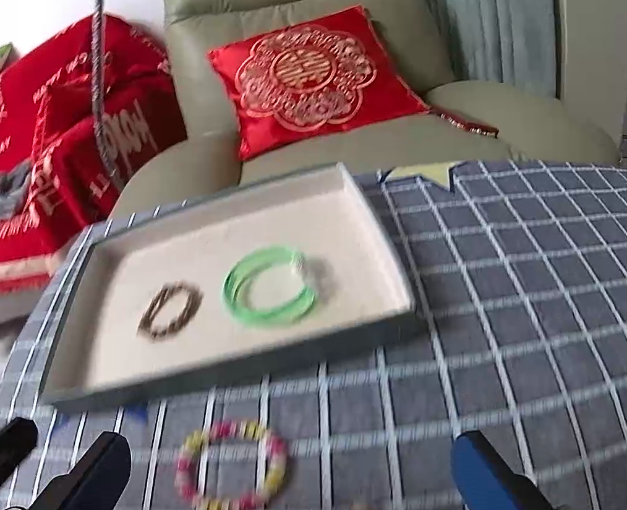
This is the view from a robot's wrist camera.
Prompt: 200 cm — is the spot at pixel (511, 56) closer than that to the camera?
Response: Yes

Prompt: What's the distance to the spot at pixel (162, 484) from the camera position?
Response: About 19.5 cm

Prompt: Please report the distance between the lens and the spot at pixel (525, 509).
Response: About 5.9 cm

Prompt: What's the depth to the spot at pixel (208, 110)?
Response: About 97.9 cm

Prompt: I'm wondering how far the spot at pixel (525, 509) is from the spot at pixel (511, 56).
Response: About 105.1 cm

Prompt: At what distance from the camera does the spot at pixel (15, 321) appear?
Response: About 132.2 cm

Prompt: Estimate the true distance between the spot at pixel (222, 320) and the spot at pixel (162, 484).
Response: About 13.5 cm

